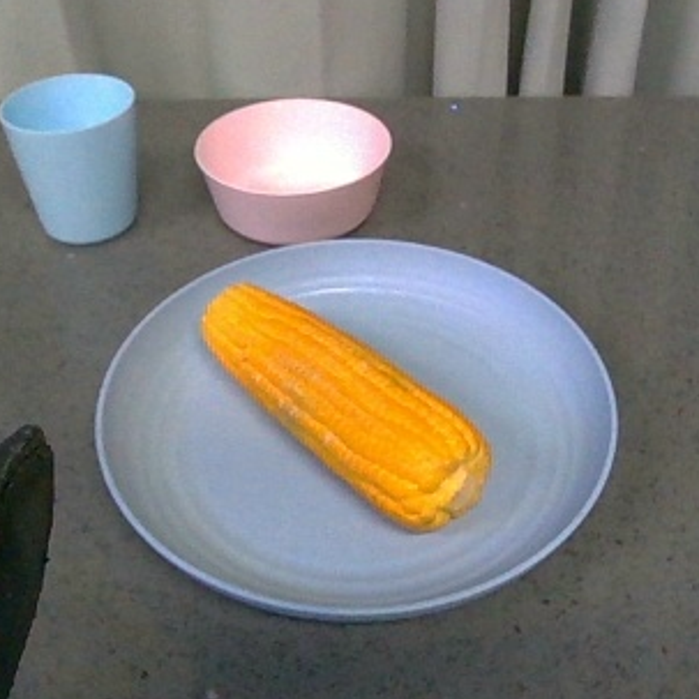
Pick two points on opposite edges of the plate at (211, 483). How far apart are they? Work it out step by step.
Actual size ≈ 21.4 cm
Opposite edges: (95, 430), (617, 430)
Size in pixels = 617 − 95 = 522 px
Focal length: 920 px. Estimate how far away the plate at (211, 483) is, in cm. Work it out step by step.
Distance = focal length × actual size ÷ size in pixels = 920 × 21.4 ÷ 522 = 37.7 cm
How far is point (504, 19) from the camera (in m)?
0.680
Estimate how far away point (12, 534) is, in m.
0.088
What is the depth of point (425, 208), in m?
0.576
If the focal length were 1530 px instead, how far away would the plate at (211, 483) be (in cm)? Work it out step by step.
Distance = focal length × actual size ÷ size in pixels = 1530 × 21.4 ÷ 522 = 62.7 cm
